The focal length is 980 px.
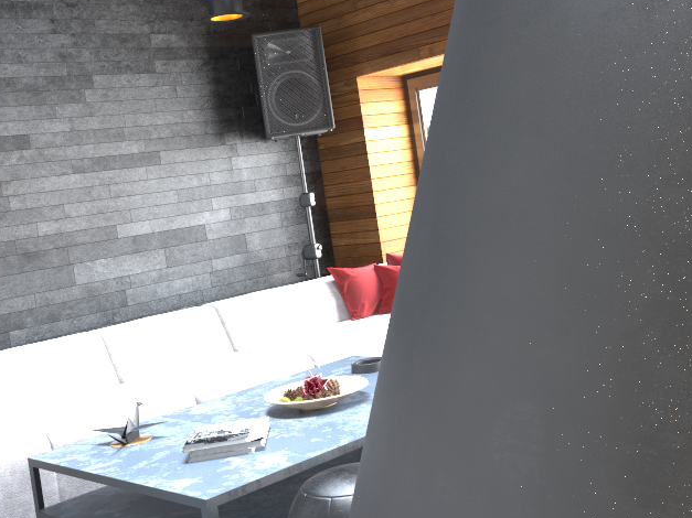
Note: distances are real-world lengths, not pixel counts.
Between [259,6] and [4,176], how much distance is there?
223 centimetres

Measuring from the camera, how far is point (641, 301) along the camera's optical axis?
1.65ft

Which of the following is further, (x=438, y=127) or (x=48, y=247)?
(x=48, y=247)

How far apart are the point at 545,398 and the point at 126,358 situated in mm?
4542

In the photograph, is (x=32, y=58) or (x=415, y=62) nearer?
(x=32, y=58)

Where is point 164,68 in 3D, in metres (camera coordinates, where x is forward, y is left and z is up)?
(6.25, 1.16, 1.22)

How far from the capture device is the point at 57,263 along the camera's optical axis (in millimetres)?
5728

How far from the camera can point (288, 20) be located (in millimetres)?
6955

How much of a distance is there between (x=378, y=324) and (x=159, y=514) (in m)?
2.34

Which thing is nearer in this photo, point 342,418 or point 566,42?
point 566,42

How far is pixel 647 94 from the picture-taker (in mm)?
523

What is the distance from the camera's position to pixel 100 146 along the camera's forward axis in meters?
5.94

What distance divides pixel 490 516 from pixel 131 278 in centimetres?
565

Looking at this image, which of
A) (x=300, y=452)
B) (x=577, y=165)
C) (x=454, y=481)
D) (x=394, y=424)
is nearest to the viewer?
(x=577, y=165)

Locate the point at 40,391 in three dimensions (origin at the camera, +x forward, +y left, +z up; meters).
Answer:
(4.59, 1.40, -0.61)

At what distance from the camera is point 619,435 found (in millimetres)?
500

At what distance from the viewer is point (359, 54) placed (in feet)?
21.8

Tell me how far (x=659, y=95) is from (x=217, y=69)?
20.4 ft

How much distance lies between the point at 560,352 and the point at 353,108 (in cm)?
631

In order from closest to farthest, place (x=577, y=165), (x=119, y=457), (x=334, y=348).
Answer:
(x=577, y=165)
(x=119, y=457)
(x=334, y=348)

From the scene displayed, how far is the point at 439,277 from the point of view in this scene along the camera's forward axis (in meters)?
0.68

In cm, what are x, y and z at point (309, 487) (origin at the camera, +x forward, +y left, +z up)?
(268, 10, -61)

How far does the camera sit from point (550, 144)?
0.58 m
